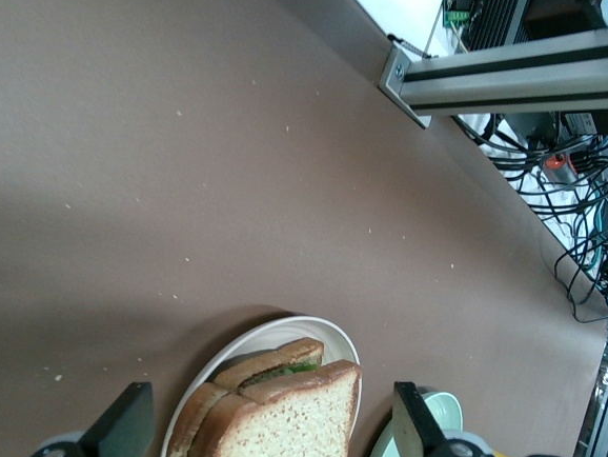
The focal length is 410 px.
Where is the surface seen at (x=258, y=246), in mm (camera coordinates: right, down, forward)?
(-36, 14, 317)

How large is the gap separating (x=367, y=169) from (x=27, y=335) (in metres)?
0.292

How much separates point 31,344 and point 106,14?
0.622 ft

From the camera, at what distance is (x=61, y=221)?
22.6 cm

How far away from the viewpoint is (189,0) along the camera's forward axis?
0.252 m

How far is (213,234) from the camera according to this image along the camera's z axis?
0.952ft

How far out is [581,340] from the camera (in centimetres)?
101.2

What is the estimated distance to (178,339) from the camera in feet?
0.939

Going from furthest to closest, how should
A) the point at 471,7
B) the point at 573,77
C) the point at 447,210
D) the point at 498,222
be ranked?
the point at 498,222
the point at 447,210
the point at 471,7
the point at 573,77

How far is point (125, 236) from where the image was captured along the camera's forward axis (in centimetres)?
25.1

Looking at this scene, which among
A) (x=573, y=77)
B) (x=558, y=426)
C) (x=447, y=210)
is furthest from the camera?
(x=558, y=426)

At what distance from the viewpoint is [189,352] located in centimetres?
29.4

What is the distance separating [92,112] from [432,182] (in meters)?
0.351

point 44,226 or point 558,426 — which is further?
point 558,426

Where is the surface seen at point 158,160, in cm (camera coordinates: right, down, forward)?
(-9.2, -4.3, 25.6)

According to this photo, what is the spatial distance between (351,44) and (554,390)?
965 millimetres

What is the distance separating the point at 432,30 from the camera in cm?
41.4

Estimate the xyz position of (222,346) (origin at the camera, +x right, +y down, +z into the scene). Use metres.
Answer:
(-0.063, 0.091, 0.312)

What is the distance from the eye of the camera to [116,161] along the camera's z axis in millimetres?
240

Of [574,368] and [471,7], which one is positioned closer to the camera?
[471,7]

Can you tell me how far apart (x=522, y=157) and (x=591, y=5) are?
240 mm

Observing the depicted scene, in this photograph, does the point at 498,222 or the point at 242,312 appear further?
the point at 498,222

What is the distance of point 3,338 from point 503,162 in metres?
0.577
